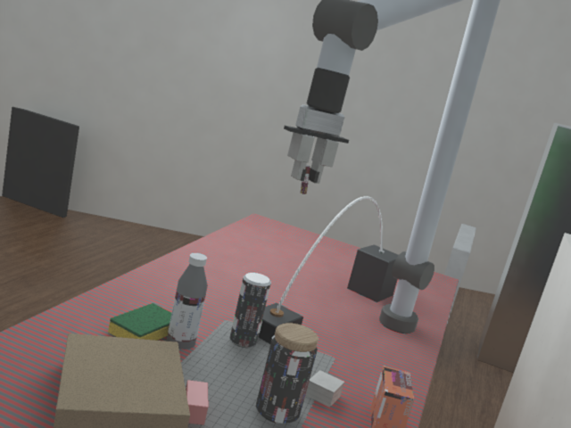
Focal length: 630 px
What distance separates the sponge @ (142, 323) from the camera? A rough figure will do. around 112 cm
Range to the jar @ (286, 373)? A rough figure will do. around 94 cm
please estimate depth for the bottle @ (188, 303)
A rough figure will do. around 110 cm
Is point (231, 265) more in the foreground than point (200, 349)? no
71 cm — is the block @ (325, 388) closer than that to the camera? no
